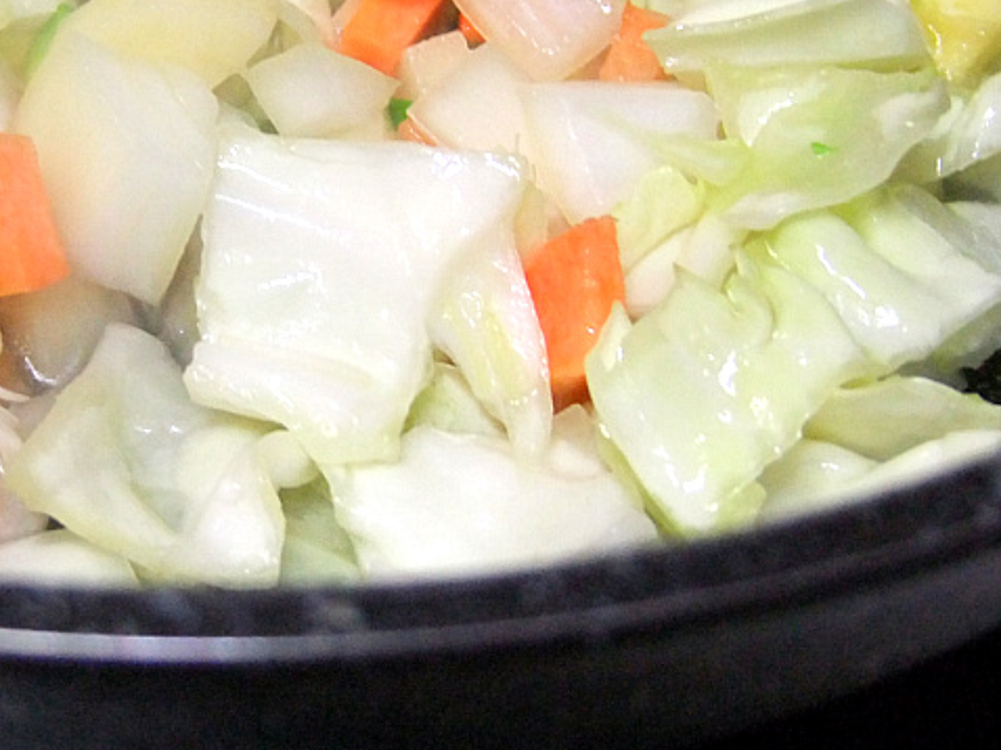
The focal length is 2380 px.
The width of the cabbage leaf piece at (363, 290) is 3 centimeters.
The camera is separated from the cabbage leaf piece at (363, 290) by 23 centimeters.
